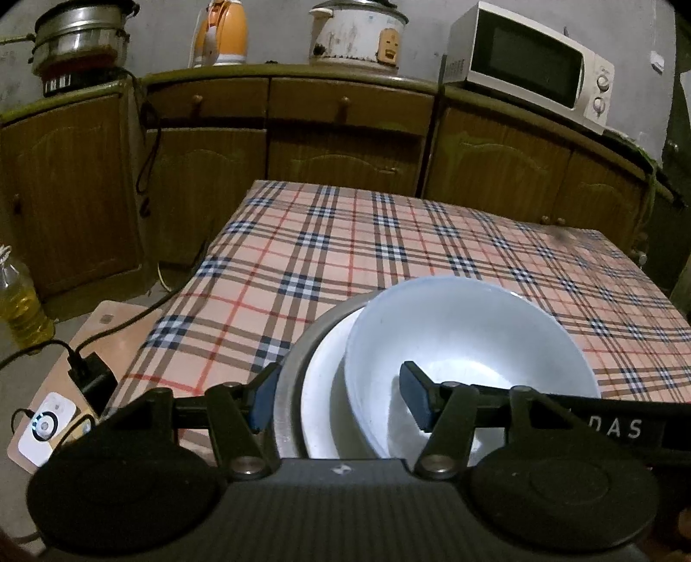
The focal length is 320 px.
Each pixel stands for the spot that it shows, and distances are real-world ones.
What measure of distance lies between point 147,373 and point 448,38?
1.171 metres

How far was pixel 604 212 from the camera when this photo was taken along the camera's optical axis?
0.669 metres

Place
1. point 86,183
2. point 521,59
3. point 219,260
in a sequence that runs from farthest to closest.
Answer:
point 86,183
point 521,59
point 219,260

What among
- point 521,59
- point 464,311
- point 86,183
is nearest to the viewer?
point 464,311

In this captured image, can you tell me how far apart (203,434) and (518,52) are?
36.79 inches

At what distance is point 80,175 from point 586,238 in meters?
1.270

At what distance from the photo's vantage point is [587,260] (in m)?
0.503

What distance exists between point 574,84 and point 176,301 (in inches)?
38.70

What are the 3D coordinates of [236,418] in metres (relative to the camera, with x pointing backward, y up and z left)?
(-0.078, -0.033, 0.029)

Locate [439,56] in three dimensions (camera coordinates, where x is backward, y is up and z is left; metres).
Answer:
(-0.869, 0.838, -0.332)

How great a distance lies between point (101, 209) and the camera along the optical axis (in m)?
0.670

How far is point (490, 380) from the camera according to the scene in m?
0.165

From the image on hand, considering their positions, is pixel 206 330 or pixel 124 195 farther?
pixel 124 195

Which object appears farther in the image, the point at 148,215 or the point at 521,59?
the point at 148,215

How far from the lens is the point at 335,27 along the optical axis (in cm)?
61.1

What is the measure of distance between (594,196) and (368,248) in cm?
73.0

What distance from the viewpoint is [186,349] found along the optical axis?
0.214 meters

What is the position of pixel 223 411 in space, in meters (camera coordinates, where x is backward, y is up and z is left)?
(-0.082, -0.033, 0.034)

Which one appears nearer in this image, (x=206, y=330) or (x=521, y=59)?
(x=206, y=330)

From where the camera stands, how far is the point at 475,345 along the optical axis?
6.89 inches

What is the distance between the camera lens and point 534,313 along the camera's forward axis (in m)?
0.160

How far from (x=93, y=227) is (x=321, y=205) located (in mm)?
680

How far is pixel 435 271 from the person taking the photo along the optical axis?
37.4 centimetres
